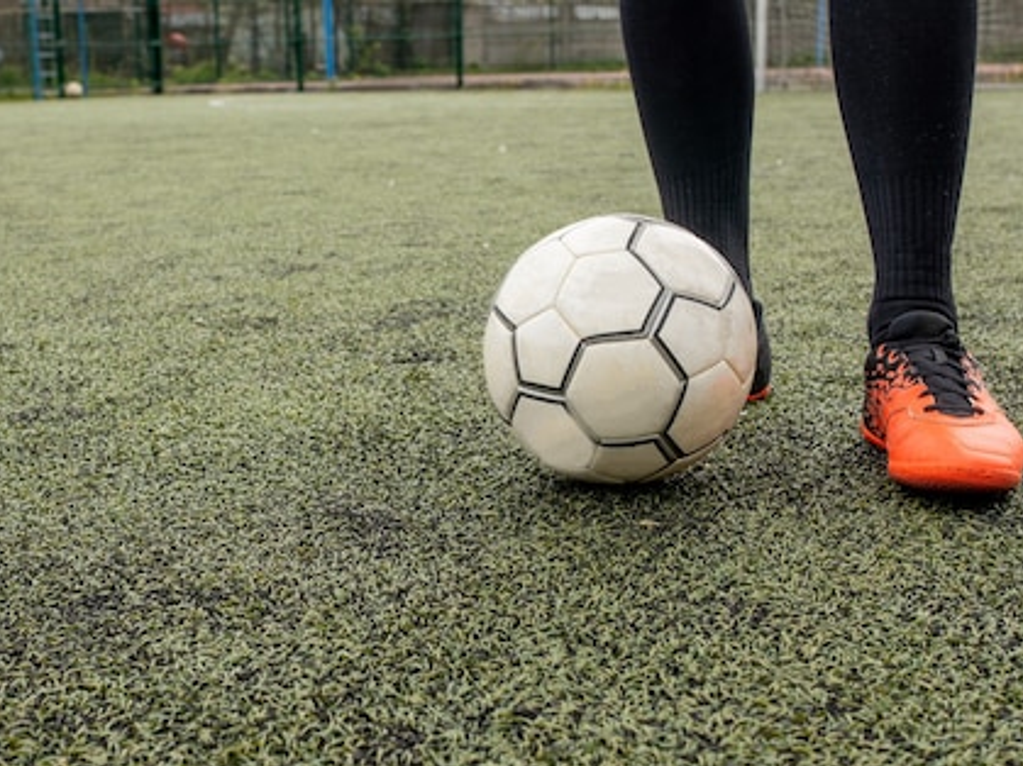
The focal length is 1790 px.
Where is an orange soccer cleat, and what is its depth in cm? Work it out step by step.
Location: (936, 413)
Edge pixels: (887, 330), (990, 493)
Size in pixels = √((990 - 887)² + (493 - 330)²) = 193 px
Physical size ≈ 15.9 cm
Distance = focal length · physical size / size in pixels = 1790 · 15.9 / 193 = 147.5 cm
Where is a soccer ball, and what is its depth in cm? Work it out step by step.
Location: (621, 350)
Edge pixels: (491, 398), (748, 298)
Size in pixels = √((748 - 491)² + (398 - 298)²) = 276 px
Physical size ≈ 22.1 cm
Distance = focal length · physical size / size in pixels = 1790 · 22.1 / 276 = 143.3 cm
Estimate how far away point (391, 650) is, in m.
1.226
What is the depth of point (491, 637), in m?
1.240
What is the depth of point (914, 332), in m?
1.562
